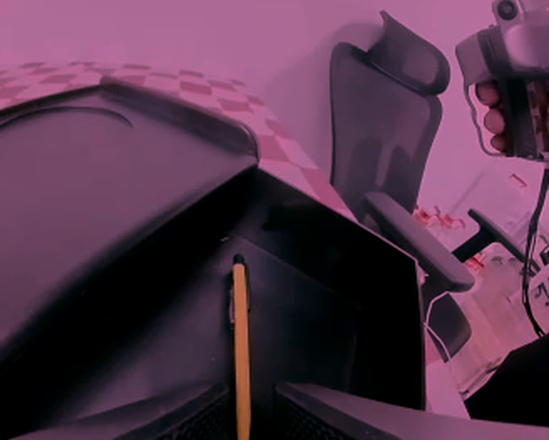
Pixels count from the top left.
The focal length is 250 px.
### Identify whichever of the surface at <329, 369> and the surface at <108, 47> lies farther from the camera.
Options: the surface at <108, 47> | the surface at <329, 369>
the surface at <108, 47>

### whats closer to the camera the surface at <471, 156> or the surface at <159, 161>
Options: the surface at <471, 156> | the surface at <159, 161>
the surface at <159, 161>

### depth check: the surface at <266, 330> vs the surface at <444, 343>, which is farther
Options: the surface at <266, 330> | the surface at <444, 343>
the surface at <444, 343>

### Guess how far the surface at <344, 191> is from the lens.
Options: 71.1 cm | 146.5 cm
71.1 cm

